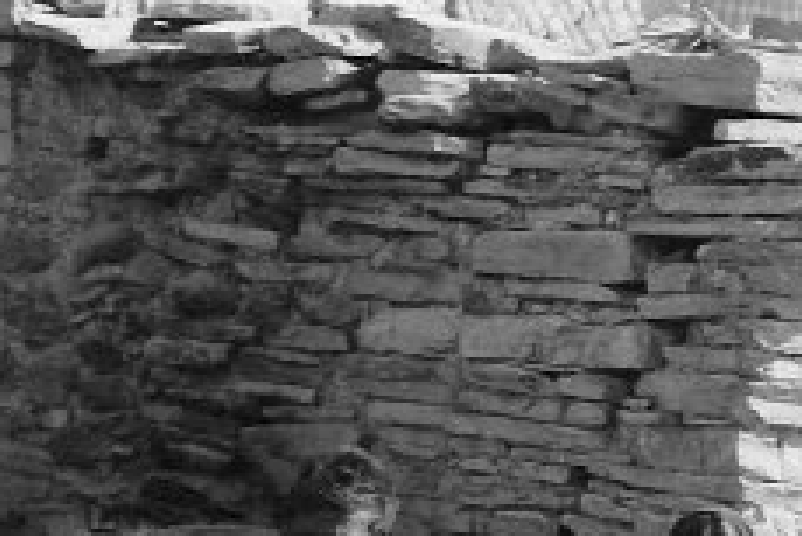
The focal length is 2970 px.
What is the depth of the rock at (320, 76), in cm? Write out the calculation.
Endpoints: (267, 88), (362, 67)
Physical size: about 26.6 cm
Size in the image = sqrt((362 - 267)^2 + (88 - 67)^2) = 97 px
Distance = focal length * physical size / size in the image = 2970 * 26.6 / 97 = 814.5 cm
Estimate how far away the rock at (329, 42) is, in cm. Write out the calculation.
Endpoints: (261, 42), (381, 43)
Physical size: about 32.6 cm
Size in the image = sqrt((381 - 261)^2 + (43 - 42)^2) = 120 px
Distance = focal length * physical size / size in the image = 2970 * 32.6 / 120 = 806.9 cm
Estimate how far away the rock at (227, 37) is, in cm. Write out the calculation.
Endpoints: (181, 40), (265, 35)
Physical size: about 23.5 cm
Size in the image = sqrt((265 - 181)^2 + (40 - 35)^2) = 84 px
Distance = focal length * physical size / size in the image = 2970 * 23.5 / 84 = 830.9 cm
